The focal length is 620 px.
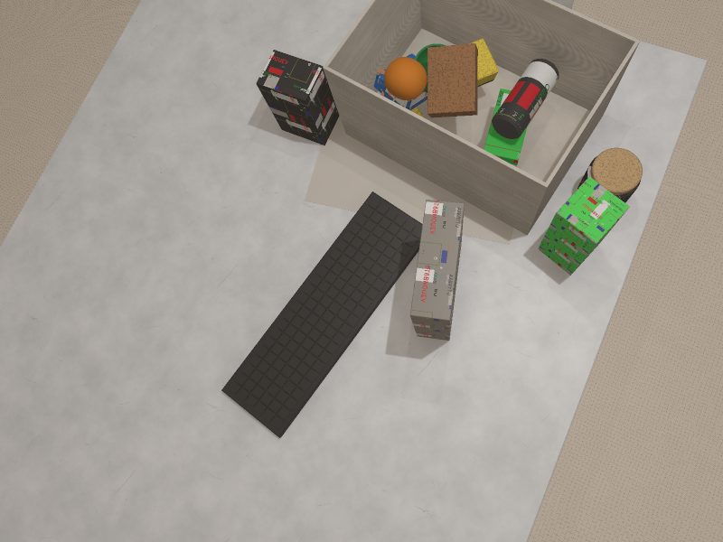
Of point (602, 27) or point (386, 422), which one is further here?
point (386, 422)

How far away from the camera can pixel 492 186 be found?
960 mm

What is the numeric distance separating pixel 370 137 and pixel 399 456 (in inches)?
21.41

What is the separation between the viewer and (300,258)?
1.105 meters

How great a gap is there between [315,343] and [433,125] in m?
0.410

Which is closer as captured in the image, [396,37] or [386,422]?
[386,422]

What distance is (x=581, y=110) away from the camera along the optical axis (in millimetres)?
1098

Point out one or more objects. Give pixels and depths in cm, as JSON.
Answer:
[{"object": "can", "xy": [525, 98], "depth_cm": 97.5}, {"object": "box", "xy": [581, 225], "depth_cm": 86.2}]

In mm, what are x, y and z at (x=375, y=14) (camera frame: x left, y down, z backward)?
(-22, -408, -985)

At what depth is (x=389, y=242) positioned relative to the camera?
1072 mm

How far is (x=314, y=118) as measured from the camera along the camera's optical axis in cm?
105.4

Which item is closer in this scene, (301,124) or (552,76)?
(552,76)

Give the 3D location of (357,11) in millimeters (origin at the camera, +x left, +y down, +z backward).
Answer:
(8, -509, -1214)

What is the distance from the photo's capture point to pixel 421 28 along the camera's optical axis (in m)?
1.181

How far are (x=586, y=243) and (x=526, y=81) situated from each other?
28.9 cm

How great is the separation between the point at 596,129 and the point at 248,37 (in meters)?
0.688

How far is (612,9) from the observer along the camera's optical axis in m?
1.953

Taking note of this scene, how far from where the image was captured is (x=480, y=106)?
112.6 centimetres
